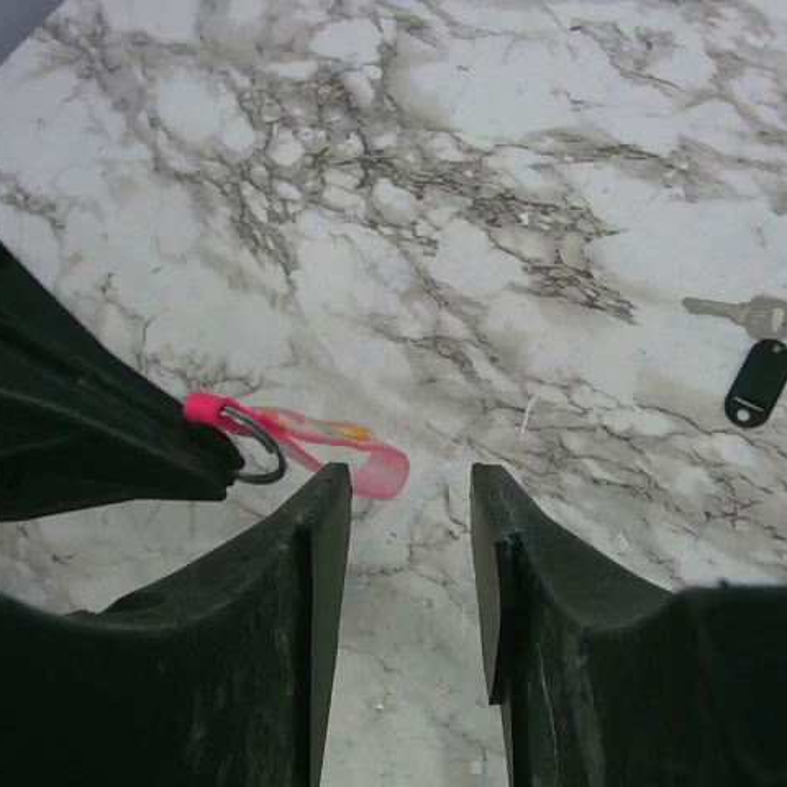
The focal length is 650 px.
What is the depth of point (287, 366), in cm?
38.0
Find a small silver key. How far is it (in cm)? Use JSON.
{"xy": [766, 315], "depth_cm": 33.1}
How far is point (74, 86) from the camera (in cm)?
49.9
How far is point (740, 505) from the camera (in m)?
0.306
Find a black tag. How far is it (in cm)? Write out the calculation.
Location: (761, 377)
Edges: (738, 426), (780, 342)
Span in pixels = sqrt((780 - 738)**2 + (426 - 342)**2) = 94 px
Actual span ~ 4.8 cm
Distance = focal length * actual span / span in pixels = 650 * 4.8 / 94 = 33.2 cm
